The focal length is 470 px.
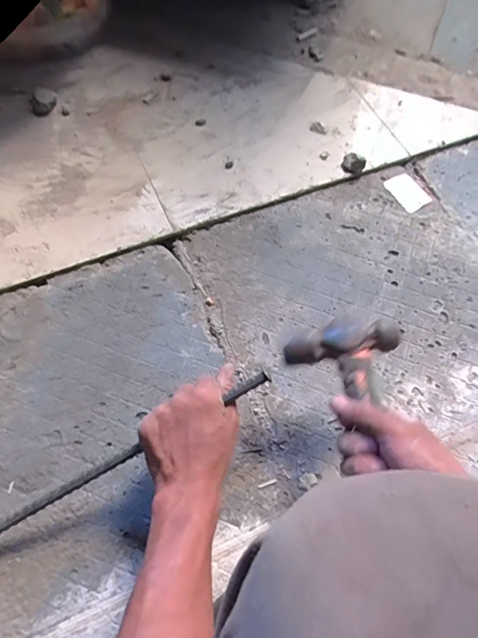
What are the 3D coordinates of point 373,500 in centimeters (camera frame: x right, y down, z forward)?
(3.6, 4.9, 12.6)

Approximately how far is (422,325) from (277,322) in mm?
188

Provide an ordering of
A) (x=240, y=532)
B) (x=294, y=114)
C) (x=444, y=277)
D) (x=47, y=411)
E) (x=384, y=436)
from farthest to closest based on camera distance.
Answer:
(x=294, y=114), (x=444, y=277), (x=47, y=411), (x=240, y=532), (x=384, y=436)

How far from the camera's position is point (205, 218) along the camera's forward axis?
2.203 feet

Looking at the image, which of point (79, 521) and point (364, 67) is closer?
point (79, 521)

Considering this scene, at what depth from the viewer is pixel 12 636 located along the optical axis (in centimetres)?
44.4

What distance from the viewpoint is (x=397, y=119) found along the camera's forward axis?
770mm

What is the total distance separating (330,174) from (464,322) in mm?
292

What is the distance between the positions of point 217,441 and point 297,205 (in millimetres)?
396

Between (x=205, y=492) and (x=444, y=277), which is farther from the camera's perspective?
(x=444, y=277)

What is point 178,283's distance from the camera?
24.64 inches

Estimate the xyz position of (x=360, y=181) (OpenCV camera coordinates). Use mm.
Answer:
(188, -214, 732)

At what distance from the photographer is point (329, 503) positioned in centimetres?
12.9

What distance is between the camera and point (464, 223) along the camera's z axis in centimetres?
69.2

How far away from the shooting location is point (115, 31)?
87.7cm

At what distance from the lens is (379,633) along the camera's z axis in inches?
3.69

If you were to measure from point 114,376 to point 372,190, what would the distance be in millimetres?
467

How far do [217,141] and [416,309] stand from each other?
0.397 m

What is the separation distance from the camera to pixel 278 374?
0.574 m

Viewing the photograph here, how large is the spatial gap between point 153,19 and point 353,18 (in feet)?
1.495

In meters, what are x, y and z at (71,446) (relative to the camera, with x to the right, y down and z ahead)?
(-0.187, 0.142, 0.525)

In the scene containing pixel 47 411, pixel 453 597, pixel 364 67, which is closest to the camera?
pixel 453 597

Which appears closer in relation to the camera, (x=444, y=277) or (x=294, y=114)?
(x=444, y=277)
